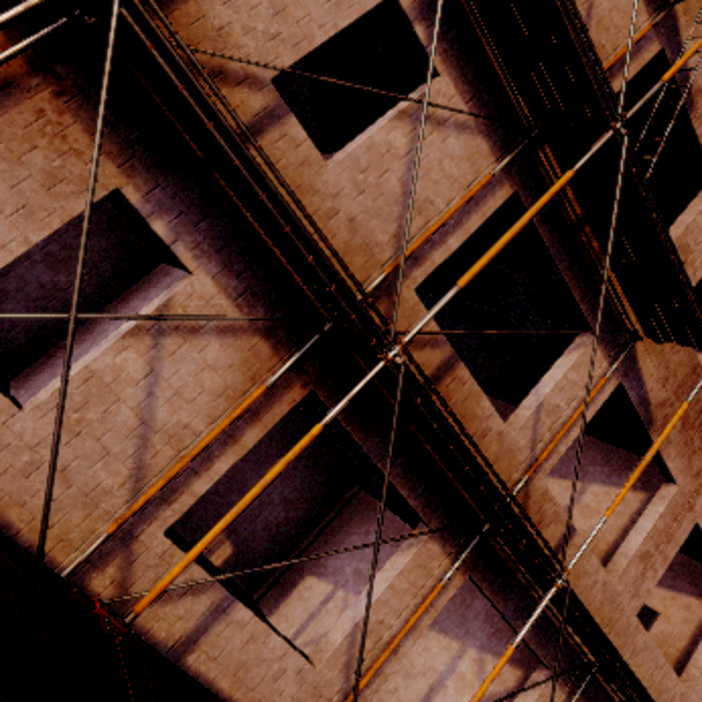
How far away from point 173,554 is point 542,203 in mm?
5605

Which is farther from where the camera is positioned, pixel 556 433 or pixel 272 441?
pixel 272 441

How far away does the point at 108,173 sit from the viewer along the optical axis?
6.58 meters

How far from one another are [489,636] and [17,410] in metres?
9.71

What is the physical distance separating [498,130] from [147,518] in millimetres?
6419

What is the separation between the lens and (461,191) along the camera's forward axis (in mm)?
8475

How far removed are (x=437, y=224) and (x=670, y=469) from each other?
7.18 meters

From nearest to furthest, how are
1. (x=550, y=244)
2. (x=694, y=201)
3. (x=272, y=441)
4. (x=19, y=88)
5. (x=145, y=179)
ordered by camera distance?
(x=19, y=88), (x=145, y=179), (x=550, y=244), (x=694, y=201), (x=272, y=441)

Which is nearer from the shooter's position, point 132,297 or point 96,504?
point 96,504

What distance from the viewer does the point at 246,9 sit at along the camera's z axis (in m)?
6.77

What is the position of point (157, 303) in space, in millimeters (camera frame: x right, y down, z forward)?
(-1995, -555, 7147)

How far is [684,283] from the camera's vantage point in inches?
329

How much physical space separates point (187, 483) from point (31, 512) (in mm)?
1454

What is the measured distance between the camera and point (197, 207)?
703cm

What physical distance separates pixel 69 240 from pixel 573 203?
10.1m

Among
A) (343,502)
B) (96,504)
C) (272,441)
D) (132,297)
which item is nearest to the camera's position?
(96,504)

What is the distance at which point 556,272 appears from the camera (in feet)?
31.9

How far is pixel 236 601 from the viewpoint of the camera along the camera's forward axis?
8223 millimetres

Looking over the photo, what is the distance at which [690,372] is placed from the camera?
1158cm

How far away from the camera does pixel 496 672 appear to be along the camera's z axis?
7.95m

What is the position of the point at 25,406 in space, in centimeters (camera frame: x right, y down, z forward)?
(-311, 47, 691)

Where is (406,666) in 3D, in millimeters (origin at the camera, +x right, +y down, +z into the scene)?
(1194, 6047, 13563)

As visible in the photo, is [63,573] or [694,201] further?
[694,201]
